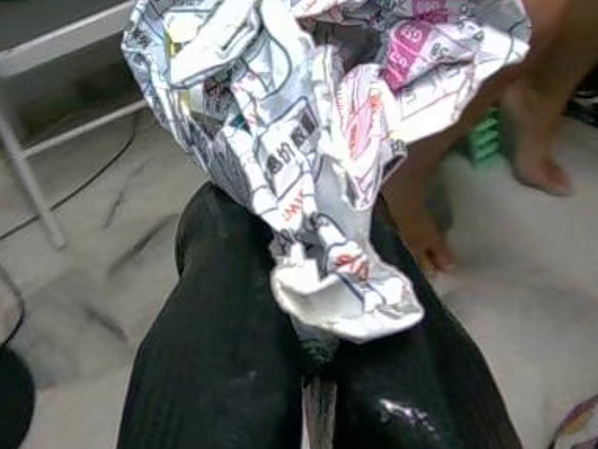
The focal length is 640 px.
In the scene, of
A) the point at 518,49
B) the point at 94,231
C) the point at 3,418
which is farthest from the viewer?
the point at 94,231

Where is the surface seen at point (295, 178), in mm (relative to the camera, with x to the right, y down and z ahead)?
(0, -5, 69)

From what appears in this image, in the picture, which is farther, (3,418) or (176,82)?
(3,418)

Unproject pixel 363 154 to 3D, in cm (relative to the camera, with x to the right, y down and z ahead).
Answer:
(0.7, -0.8, 7.1)

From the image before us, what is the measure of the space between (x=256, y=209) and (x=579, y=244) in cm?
101.3

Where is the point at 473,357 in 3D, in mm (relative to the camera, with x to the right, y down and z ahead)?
(17, 13, 68)

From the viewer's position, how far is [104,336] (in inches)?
39.25

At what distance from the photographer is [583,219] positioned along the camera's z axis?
1017 millimetres

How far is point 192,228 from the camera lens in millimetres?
81

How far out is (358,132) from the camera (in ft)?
0.236

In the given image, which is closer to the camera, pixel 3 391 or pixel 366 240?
pixel 366 240

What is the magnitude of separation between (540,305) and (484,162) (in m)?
0.281

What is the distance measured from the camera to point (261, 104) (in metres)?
0.073

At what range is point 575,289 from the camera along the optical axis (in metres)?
0.952

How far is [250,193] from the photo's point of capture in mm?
71

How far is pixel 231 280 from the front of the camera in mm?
67

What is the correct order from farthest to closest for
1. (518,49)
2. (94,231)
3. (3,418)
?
1. (94,231)
2. (3,418)
3. (518,49)

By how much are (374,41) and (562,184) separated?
3.456 ft

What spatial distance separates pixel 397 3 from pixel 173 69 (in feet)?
0.100

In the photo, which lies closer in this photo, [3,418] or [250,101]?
[250,101]

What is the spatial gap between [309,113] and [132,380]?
0.033 m

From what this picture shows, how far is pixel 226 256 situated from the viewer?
0.230 ft
